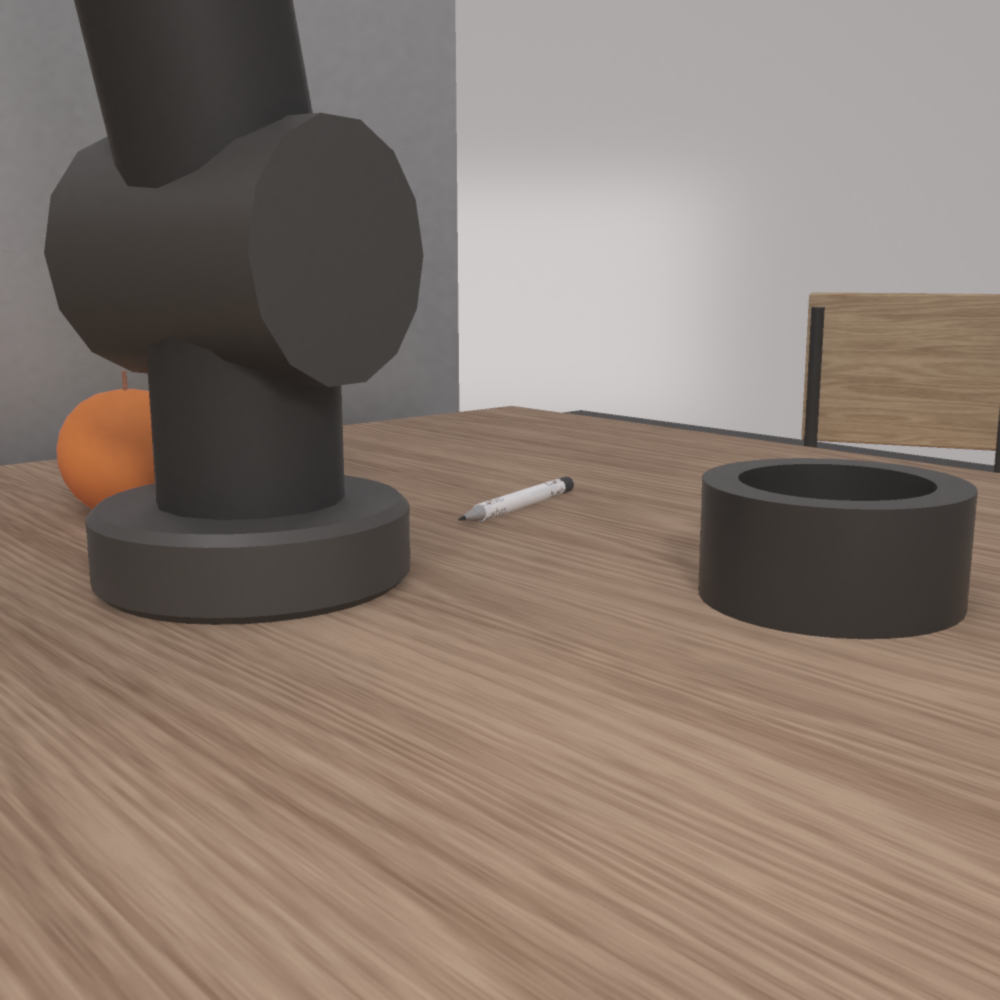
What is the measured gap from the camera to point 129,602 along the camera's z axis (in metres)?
0.430

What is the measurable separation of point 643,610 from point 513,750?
0.138m

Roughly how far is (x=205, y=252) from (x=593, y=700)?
20.5cm

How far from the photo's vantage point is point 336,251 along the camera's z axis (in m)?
0.425

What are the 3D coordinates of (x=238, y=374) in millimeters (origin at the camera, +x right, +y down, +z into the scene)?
(-100, -48, 430)

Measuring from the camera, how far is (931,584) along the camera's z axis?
1.339 feet

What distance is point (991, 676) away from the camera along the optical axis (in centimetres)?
37.1

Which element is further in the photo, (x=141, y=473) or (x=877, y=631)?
(x=141, y=473)

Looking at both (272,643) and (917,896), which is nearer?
(917,896)

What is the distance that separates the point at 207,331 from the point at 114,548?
90 millimetres

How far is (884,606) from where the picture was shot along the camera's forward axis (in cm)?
40.5

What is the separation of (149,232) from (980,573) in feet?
1.215

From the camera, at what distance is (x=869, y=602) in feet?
1.326

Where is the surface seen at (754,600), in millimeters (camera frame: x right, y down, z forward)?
(95, 38, 422)

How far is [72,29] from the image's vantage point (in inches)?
32.62

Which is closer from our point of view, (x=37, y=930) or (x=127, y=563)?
(x=37, y=930)

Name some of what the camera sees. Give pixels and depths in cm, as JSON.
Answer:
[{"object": "pen", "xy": [518, 499], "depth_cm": 61.3}]

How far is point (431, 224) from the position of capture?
3.522 ft
